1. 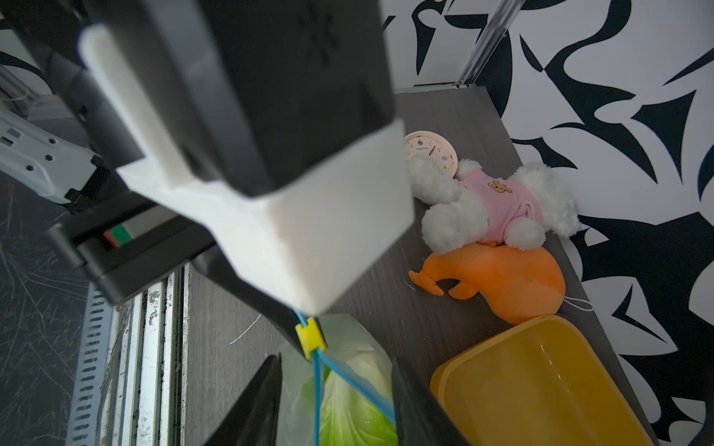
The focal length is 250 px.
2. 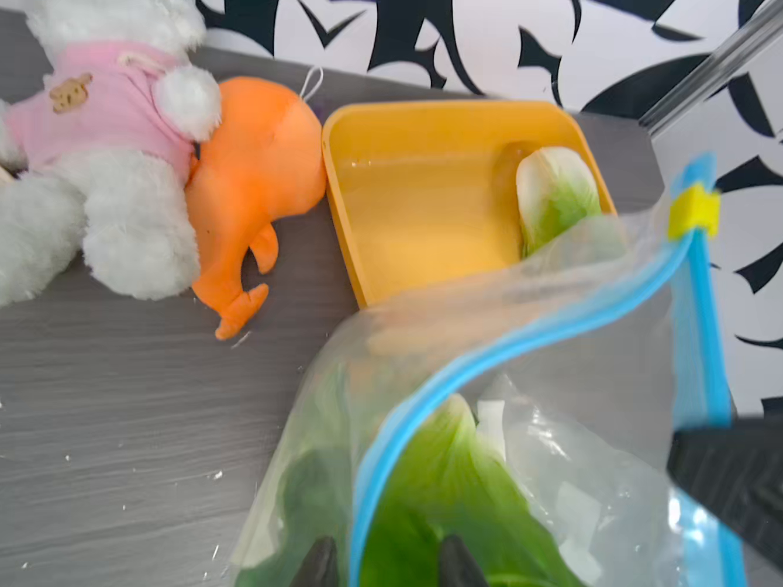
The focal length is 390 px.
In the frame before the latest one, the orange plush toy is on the right.
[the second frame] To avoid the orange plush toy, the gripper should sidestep right.
